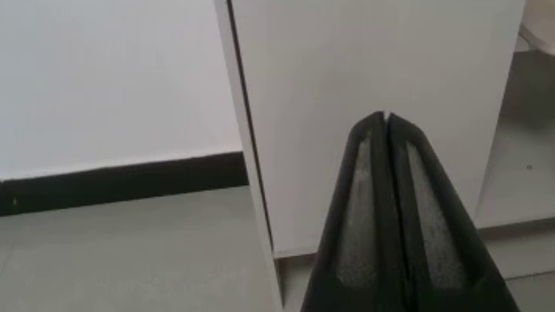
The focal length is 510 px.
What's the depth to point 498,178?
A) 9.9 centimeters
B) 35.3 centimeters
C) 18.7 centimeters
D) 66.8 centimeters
D
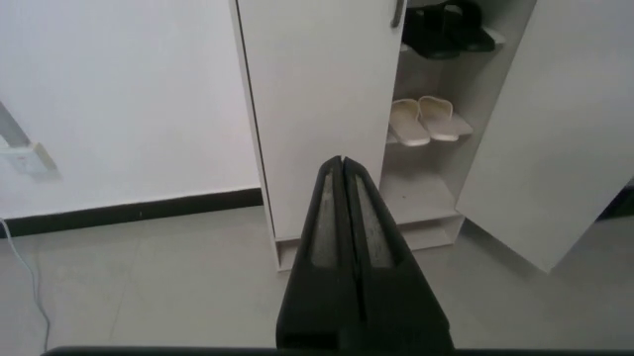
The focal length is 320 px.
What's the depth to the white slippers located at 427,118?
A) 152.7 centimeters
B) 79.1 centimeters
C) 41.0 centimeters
B
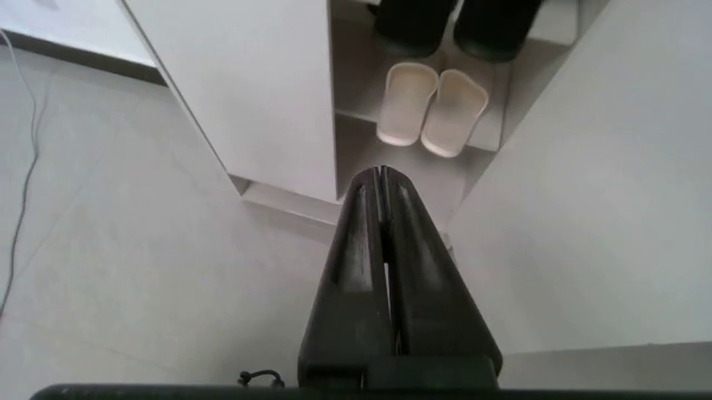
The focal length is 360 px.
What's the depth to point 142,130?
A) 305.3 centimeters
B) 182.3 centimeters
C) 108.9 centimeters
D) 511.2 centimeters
C
